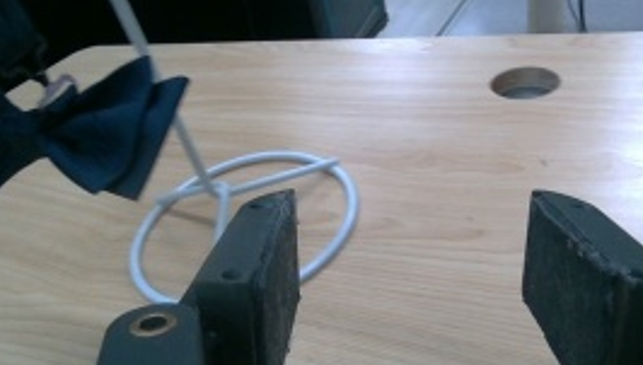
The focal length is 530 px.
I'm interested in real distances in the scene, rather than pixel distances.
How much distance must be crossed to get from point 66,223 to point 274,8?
1.231 m

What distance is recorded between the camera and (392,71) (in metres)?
0.435

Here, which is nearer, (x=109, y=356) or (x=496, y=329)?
(x=109, y=356)

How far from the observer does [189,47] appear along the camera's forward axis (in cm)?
60.1

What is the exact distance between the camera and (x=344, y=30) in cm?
181.0

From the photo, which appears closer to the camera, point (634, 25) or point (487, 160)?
point (487, 160)

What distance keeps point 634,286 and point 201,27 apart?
155.6 cm

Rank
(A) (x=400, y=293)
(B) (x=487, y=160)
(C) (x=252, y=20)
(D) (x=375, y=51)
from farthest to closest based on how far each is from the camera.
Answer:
(C) (x=252, y=20) > (D) (x=375, y=51) > (B) (x=487, y=160) > (A) (x=400, y=293)

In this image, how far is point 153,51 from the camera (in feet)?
2.010

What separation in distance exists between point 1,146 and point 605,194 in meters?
0.274

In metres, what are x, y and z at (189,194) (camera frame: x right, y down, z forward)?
(-0.083, 0.008, 0.346)

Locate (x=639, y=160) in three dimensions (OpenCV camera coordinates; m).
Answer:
(0.178, -0.012, 0.278)

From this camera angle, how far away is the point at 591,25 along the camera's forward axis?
6.068 ft

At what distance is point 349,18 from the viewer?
6.075 feet

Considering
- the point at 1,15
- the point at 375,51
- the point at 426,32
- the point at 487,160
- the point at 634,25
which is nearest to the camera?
the point at 1,15

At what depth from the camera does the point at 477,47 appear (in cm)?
43.5

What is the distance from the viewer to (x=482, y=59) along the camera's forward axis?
417 mm

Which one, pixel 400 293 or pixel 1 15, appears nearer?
pixel 1 15

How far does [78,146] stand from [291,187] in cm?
15.8

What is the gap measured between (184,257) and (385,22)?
1990mm

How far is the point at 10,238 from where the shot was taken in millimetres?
370

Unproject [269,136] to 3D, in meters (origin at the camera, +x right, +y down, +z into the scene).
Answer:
(-0.037, -0.034, 0.397)

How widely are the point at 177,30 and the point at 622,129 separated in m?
1.397
